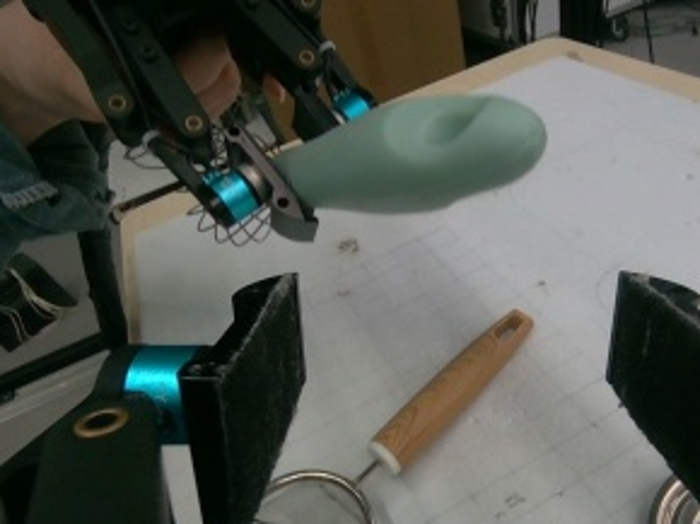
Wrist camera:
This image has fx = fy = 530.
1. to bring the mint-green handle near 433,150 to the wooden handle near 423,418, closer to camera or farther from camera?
farther
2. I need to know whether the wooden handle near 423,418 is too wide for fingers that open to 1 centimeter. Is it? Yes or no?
yes
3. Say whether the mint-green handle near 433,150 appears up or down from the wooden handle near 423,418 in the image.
up
